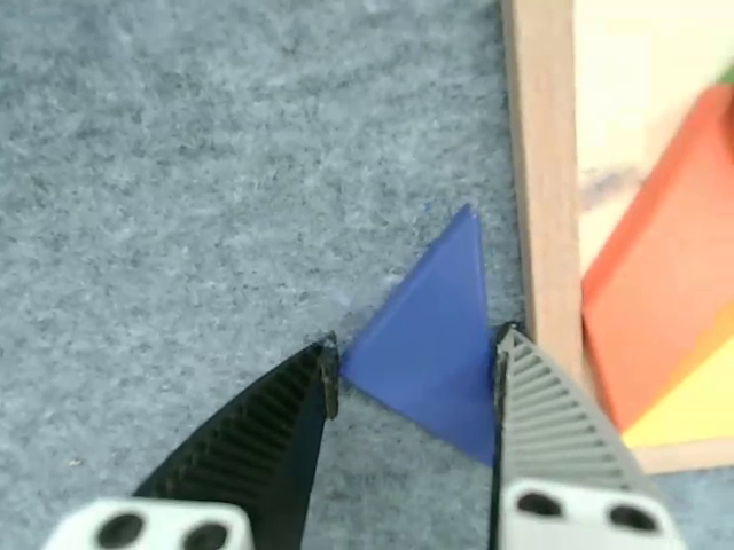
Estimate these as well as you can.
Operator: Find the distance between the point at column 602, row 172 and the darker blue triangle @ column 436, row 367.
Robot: 5cm
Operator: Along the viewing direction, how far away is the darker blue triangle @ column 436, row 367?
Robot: 11cm
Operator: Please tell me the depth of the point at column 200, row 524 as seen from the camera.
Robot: 7cm
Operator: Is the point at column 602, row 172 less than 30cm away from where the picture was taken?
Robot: yep
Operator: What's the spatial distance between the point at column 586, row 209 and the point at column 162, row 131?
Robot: 9cm
